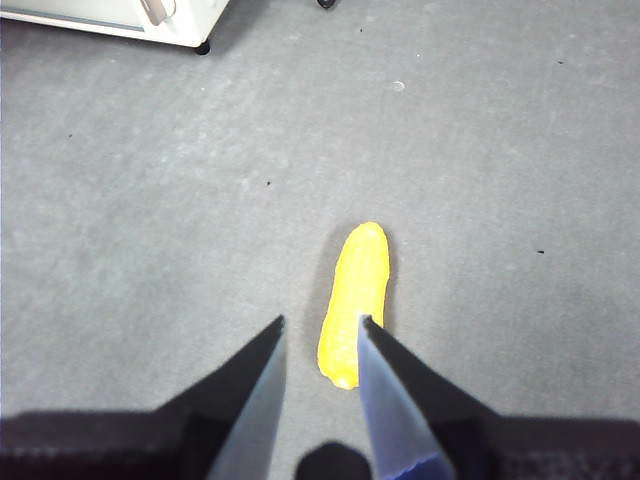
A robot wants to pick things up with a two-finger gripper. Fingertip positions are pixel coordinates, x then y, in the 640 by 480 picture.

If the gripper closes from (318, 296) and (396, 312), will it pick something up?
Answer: Yes

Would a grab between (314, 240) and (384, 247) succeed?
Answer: No

